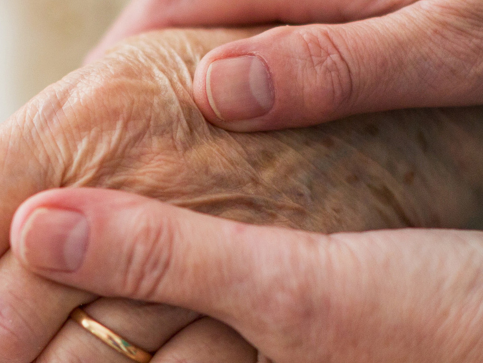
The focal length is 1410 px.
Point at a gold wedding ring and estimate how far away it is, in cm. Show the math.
Location: (110, 337)
Edge pixels: (71, 311), (147, 361)
Size in the image = √((147 - 71)² + (361 - 311)²) = 91 px
Real size ≈ 1.8 cm
Distance from the camera = focal length · real size / size in the image = 1410 · 1.8 / 91 = 27.9 cm
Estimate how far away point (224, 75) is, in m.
0.284
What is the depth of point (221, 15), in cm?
31.5
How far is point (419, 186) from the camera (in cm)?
31.6
